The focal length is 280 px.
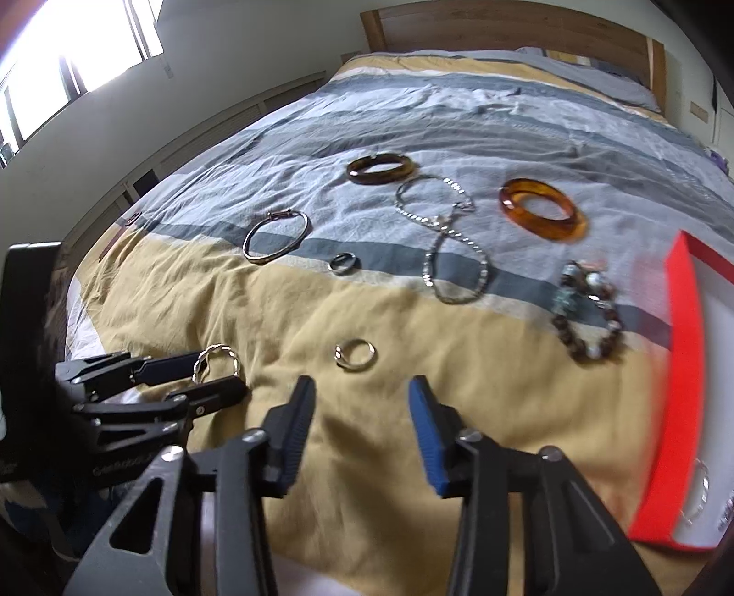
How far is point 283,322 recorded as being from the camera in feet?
0.577

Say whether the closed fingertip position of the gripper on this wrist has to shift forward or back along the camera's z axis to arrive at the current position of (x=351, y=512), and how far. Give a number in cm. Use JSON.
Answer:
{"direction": "back", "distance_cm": 3.7}

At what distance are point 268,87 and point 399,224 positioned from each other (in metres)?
1.774

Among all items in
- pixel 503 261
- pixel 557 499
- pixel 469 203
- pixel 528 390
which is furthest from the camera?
pixel 469 203

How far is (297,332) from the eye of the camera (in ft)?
0.552

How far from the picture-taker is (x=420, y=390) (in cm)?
10.2

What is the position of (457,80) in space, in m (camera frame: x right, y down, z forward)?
(0.323, -0.791, 0.694)

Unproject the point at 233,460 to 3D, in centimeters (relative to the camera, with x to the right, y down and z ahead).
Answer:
(-3.5, 4.1, 6.3)

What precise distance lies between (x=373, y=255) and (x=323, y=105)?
29.66 inches

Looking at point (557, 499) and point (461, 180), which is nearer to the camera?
point (557, 499)

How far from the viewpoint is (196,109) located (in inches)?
38.05

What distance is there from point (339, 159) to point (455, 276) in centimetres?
25.1

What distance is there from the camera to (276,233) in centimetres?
25.0

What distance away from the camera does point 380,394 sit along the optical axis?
13.0 centimetres

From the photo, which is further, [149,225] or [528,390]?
[149,225]

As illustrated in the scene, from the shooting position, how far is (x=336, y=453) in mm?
108

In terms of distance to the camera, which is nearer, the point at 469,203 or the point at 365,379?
the point at 365,379

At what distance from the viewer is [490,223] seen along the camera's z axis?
0.624 feet

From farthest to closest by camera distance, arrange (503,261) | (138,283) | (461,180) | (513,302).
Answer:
(138,283) > (461,180) > (503,261) > (513,302)

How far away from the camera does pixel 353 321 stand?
161mm

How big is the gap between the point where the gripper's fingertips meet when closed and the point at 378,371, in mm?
12

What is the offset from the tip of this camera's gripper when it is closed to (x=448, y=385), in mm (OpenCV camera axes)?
(39, 0, -4)

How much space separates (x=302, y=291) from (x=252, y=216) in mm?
148

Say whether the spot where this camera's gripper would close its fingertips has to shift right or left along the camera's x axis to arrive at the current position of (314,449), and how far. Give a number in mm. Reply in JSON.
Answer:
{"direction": "left", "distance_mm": 22}

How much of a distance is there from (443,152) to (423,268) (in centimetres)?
19.3

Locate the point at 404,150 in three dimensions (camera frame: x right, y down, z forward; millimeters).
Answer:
(51, -196, 306)

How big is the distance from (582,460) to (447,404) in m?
0.075
